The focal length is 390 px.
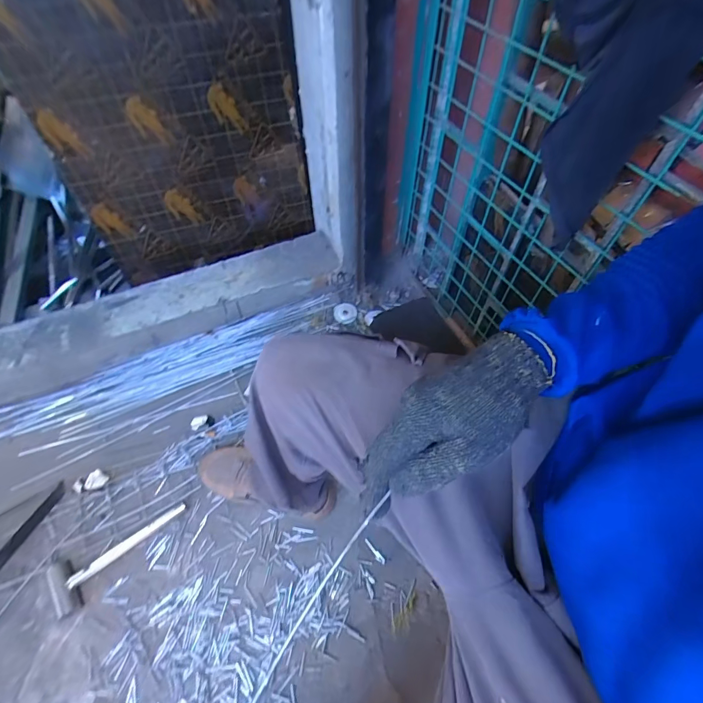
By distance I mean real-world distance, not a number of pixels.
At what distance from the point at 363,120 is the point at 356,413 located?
22.08 inches

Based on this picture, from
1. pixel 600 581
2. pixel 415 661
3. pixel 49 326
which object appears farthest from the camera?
pixel 49 326

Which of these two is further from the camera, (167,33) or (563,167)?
(167,33)

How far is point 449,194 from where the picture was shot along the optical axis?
791mm

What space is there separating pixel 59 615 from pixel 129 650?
0.139 m

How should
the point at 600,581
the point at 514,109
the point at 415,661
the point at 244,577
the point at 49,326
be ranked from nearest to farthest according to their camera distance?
the point at 600,581 < the point at 514,109 < the point at 415,661 < the point at 244,577 < the point at 49,326

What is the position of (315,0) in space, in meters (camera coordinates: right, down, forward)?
(-0.057, -0.557, 0.612)

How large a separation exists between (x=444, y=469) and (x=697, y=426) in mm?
143

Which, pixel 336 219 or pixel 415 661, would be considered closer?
pixel 415 661

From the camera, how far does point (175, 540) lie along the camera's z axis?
0.775m

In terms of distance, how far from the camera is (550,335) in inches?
11.11

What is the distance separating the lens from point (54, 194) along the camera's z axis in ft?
4.641

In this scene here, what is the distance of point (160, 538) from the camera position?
0.775 meters

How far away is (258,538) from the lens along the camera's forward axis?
0.775m

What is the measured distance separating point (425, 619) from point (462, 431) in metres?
0.618

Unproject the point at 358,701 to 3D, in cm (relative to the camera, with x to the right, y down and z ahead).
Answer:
(1.1, 58.3, 64.2)

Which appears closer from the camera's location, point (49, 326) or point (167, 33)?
point (167, 33)

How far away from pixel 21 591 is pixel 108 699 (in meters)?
0.265

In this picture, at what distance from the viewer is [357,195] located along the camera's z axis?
2.676 ft

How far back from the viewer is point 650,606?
0.779ft

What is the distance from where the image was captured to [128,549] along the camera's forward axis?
0.763 m

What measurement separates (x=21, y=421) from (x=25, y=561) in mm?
318

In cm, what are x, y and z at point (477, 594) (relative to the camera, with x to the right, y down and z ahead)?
(10.5, 20.4, 32.3)
